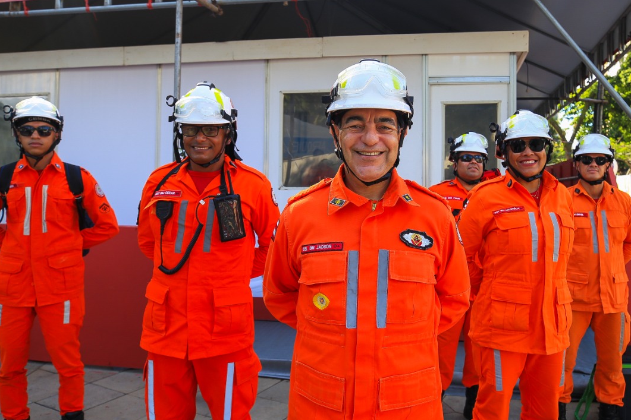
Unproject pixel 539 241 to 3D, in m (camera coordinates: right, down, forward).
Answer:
(1.32, 0.19, 2.89)

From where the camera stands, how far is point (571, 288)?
359 cm

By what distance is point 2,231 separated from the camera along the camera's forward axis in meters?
4.06

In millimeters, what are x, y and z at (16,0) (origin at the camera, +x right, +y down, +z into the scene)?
(-3399, -2419, 6168)

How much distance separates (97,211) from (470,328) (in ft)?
8.95

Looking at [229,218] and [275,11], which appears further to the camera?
[275,11]

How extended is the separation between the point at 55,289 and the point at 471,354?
3.13 meters

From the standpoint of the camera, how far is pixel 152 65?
22.7 feet

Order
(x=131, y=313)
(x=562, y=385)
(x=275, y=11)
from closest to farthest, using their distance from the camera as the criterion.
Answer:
(x=562, y=385) < (x=131, y=313) < (x=275, y=11)

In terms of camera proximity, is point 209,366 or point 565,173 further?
point 565,173

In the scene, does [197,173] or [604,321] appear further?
[604,321]

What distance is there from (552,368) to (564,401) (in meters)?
1.02

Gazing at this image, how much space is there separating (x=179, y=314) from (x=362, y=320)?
1.34m

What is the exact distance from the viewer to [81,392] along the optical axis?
3.78 meters

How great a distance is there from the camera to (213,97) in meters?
2.97

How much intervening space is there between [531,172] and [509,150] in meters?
0.21

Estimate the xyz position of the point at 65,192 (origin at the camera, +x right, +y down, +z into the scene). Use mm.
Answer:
(-1717, -132, 3766)

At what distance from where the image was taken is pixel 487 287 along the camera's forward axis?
10.0 feet

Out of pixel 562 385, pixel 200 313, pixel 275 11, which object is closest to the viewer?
pixel 200 313

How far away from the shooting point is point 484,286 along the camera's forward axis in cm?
308

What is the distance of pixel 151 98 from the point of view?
6.95m

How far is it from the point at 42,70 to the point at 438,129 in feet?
17.6

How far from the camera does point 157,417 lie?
2.73m
